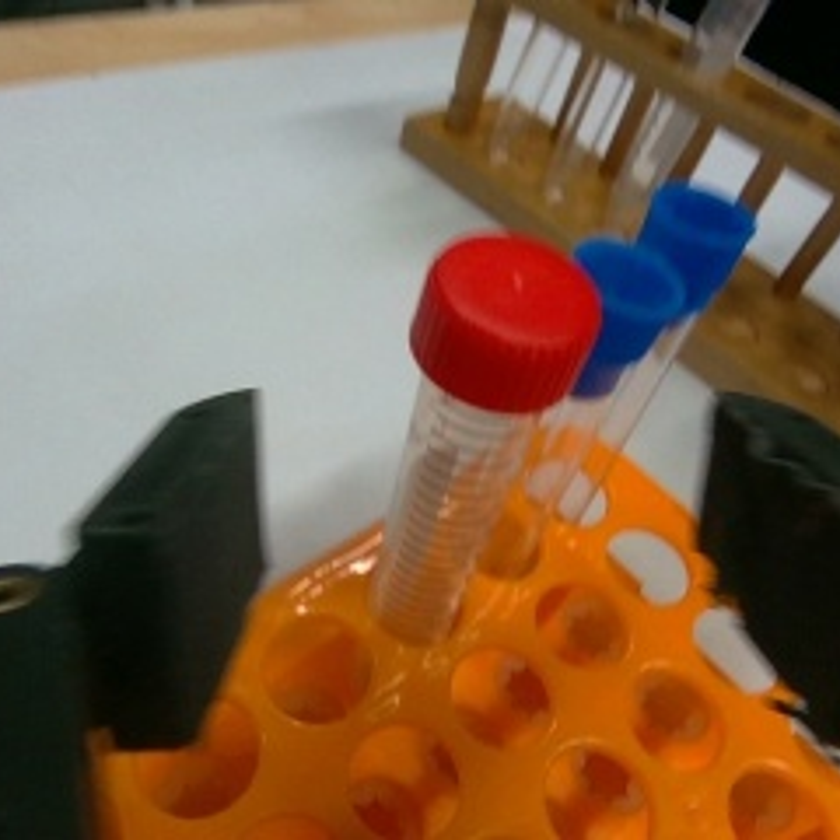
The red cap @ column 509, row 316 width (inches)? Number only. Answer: 0.8
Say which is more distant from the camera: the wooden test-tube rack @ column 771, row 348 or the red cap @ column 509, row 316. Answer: wooden test-tube rack
